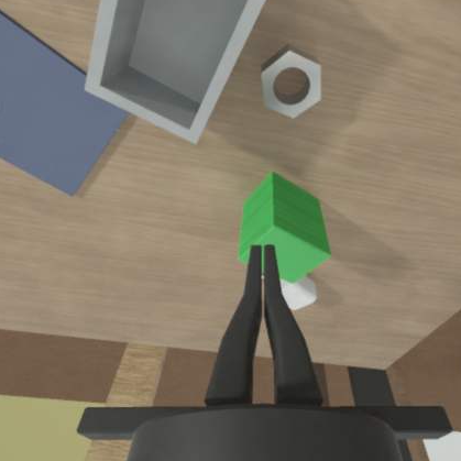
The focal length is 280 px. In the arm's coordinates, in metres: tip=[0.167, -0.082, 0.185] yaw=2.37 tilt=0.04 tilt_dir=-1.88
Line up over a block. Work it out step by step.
Block: pixel (285, 227)
Spot straight below the gripper: (264, 149)
Offset right in the picture ≈ 0.014 m
Offset up in the picture ≈ -0.023 m
Picture right, in the arm's axes = (cos(yaw), sin(yaw)) = (cos(2.37), sin(2.37)) = (-0.717, 0.697)
Picture up, in the arm's axes = (-sin(yaw), cos(yaw)) = (-0.697, -0.717)
Move = offset right × picture right + offset up × picture up = 0.014 × (-0.717, 0.697) + (-0.023) × (-0.697, -0.717) = (0.006, 0.026) m
Target = tip + move = (0.167, -0.082) + (0.006, 0.026) = (0.173, -0.056) m
Length of the move = √(0.006² + 0.026²) = 0.027 m
Lined up to begin with (within 0.02 m)? 0.027 ≥ 0.02, so no
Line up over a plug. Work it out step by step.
Plug: pixel (298, 292)
Spot straight below the gripper: (264, 149)
Offset right in the picture ≈ 0.033 m
Offset up in the picture ≈ -0.141 m
Picture right, in the arm's axes = (cos(yaw), sin(yaw)) = (cos(2.37), sin(2.37)) = (-0.717, 0.697)
Picture up, in the arm's axes = (-sin(yaw), cos(yaw)) = (-0.697, -0.717)
Move = offset right × picture right + offset up × picture up = 0.033 × (-0.717, 0.697) + (-0.141) × (-0.697, -0.717) = (0.075, 0.124) m
Target = tip + move = (0.167, -0.082) + (0.075, 0.124) = (0.242, 0.042) m
Length of the move = √(0.075² + 0.124²) = 0.145 m
Lined up to begin with (within 0.02 m)? 0.145 ≥ 0.02, so no
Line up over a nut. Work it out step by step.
Nut: pixel (303, 96)
Spot straight below the gripper: (264, 149)
Offset right in the picture ≈ 0.023 m
Offset up in the picture ≈ 0.042 m
Picture right, in the arm's axes = (cos(yaw), sin(yaw)) = (cos(2.37), sin(2.37)) = (-0.717, 0.697)
Picture up, in the arm's axes = (-sin(yaw), cos(yaw)) = (-0.697, -0.717)
Move = offset right × picture right + offset up × picture up = 0.023 × (-0.717, 0.697) + 0.042 × (-0.697, -0.717) = (-0.046, -0.014) m
Target = tip + move = (0.167, -0.082) + (-0.046, -0.014) = (0.121, -0.096) m
Length of the move = √((-0.046)² + (-0.014)²) = 0.048 m
Lined up to begin with (within 0.02 m)? 0.048 ≥ 0.02, so no
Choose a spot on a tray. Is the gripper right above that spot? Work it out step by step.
Tray: pixel (178, 21)
Spot straight below the gripper: (264, 149)
Offset right in the picture ≈ -0.046 m
Offset up in the picture ≈ 0.080 m
Picture right, in the arm's axes = (cos(yaw), sin(yaw)) = (cos(2.37), sin(2.37)) = (-0.717, 0.697)
Picture up, in the arm's axes = (-sin(yaw), cos(yaw)) = (-0.697, -0.717)
Move = offset right × picture right + offset up × picture up = -0.046 × (-0.717, 0.697) + 0.080 × (-0.697, -0.717) = (-0.023, -0.089) m
Target = tip + move = (0.167, -0.082) + (-0.023, -0.089) = (0.144, -0.171) m
Length of the move = √((-0.023)² + (-0.089)²) = 0.092 m
Lined up (within 0.02 m)? 0.092 ≥ 0.02, so no
